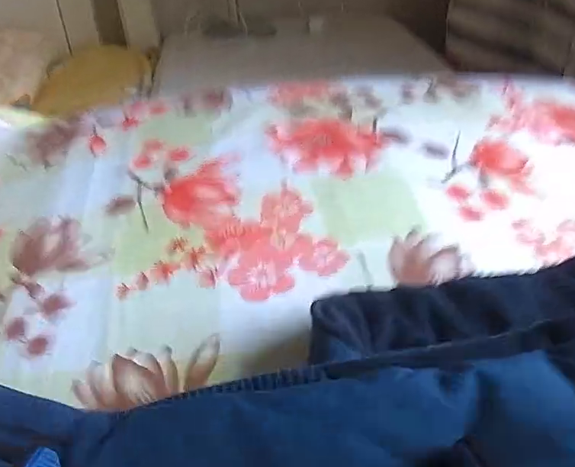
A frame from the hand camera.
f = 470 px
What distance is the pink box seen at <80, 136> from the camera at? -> The camera can't see the pink box from here.
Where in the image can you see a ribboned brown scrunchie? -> I don't see the ribboned brown scrunchie anywhere in the frame.
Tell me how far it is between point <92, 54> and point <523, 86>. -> roughly 823 mm
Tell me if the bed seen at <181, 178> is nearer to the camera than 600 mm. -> yes
